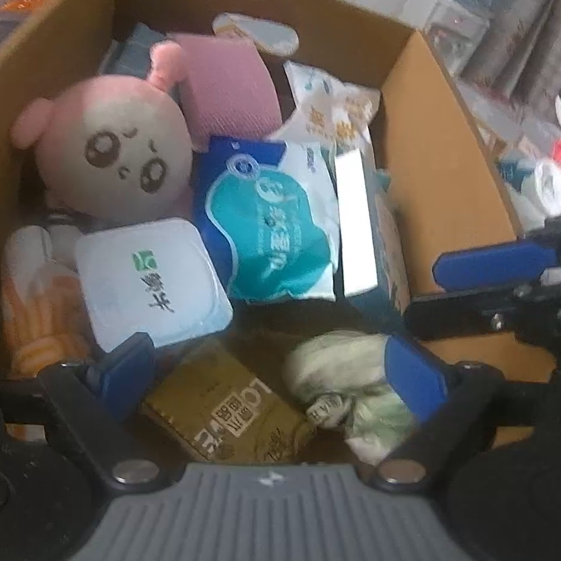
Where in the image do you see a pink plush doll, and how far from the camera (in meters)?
(115, 146), 0.206 meters

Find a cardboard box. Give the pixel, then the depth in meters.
(441, 137), 0.290 meters

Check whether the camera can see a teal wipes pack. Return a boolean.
true

